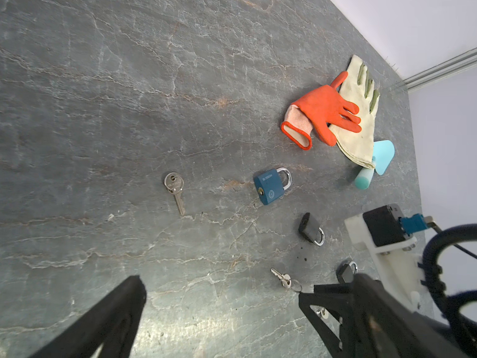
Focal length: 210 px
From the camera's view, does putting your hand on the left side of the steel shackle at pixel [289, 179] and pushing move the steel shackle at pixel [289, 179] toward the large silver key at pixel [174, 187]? no
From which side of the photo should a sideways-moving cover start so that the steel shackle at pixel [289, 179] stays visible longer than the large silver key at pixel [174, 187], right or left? left
